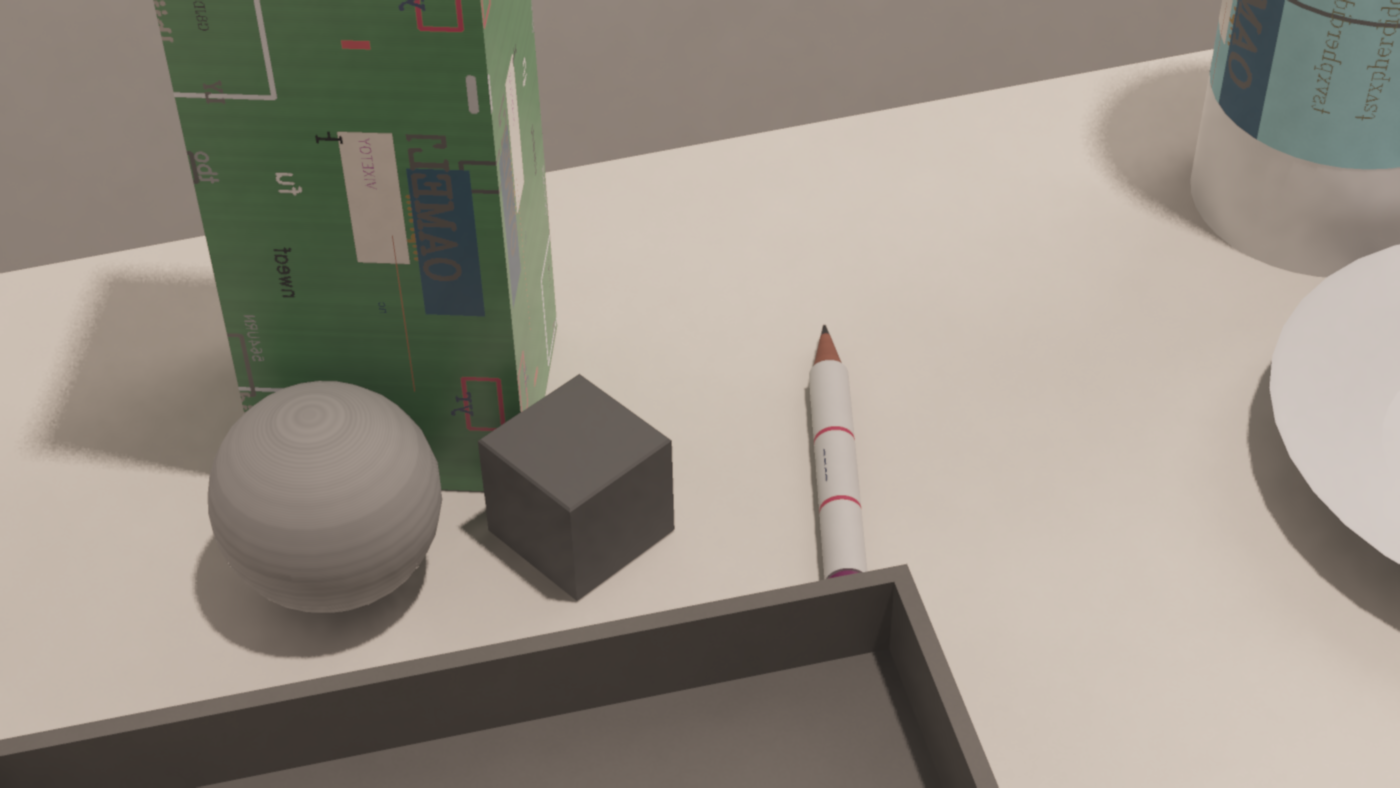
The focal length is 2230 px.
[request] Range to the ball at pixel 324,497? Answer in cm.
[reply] Maybe 51.9 cm.
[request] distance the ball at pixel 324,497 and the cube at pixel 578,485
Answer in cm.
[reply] That's roughly 6.2 cm.
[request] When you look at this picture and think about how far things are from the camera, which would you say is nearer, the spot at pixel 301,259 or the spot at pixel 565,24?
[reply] Should be the spot at pixel 301,259.
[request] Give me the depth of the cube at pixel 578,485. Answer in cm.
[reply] Looks like 54.1 cm.
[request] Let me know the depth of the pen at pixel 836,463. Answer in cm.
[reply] 57.8 cm or so.
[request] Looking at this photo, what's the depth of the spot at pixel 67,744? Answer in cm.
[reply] Roughly 49.6 cm.
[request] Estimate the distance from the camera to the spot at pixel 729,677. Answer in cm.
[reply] Its depth is about 53.6 cm.
